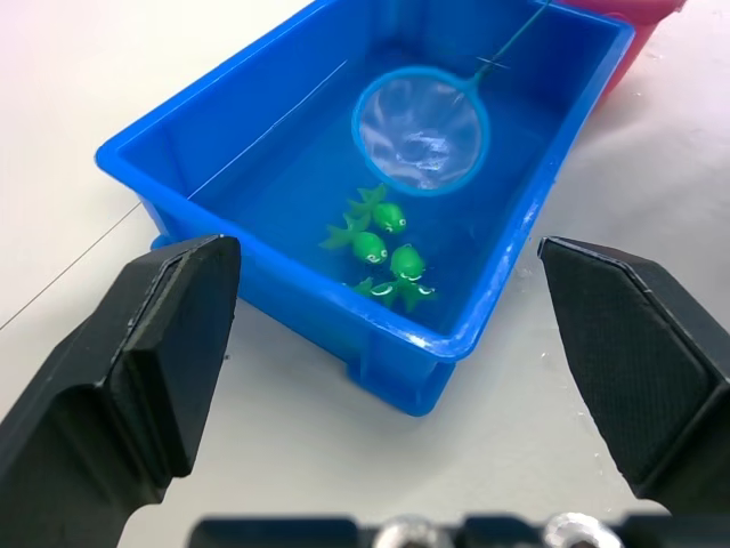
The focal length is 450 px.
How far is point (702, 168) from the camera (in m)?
0.348
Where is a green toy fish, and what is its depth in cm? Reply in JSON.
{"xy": [368, 248], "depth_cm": 23.6}
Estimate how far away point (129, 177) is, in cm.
19.1
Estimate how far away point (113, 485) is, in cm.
6.1
